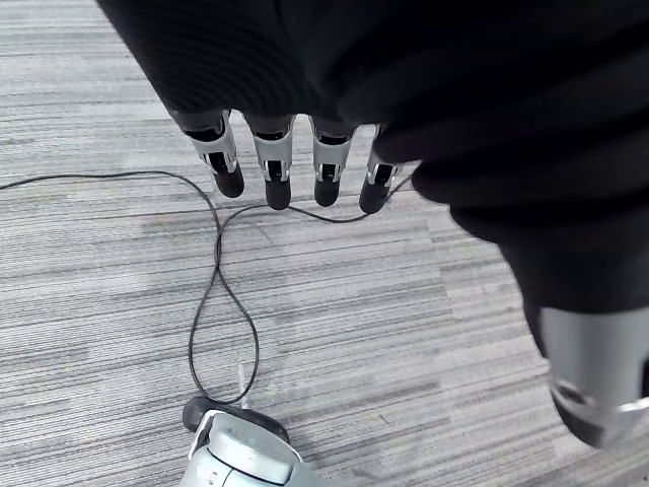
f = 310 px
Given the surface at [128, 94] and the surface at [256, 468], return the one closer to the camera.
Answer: surface at [256, 468]
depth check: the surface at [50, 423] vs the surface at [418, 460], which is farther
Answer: surface at [418, 460]
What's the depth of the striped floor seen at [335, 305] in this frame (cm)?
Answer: 66.0
